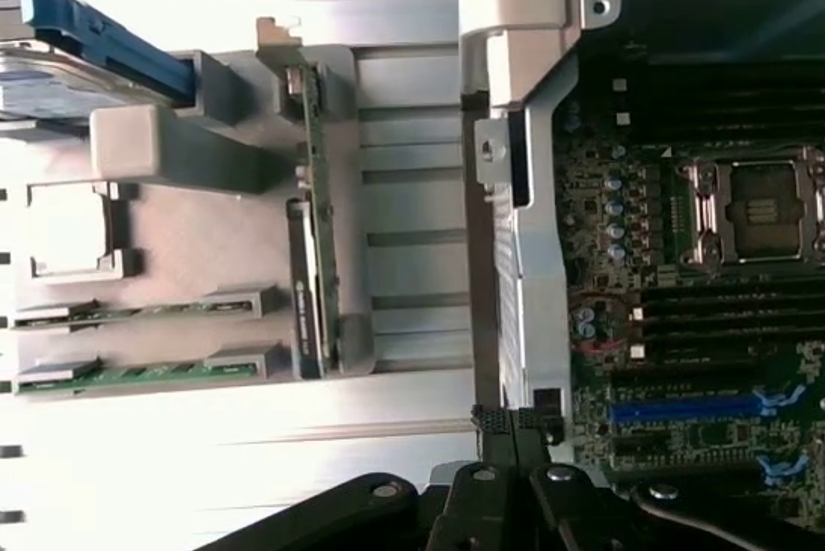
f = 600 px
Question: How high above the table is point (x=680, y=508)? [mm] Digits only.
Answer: 281

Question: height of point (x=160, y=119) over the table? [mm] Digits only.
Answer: 143

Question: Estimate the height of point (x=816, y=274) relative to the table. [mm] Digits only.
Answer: 15

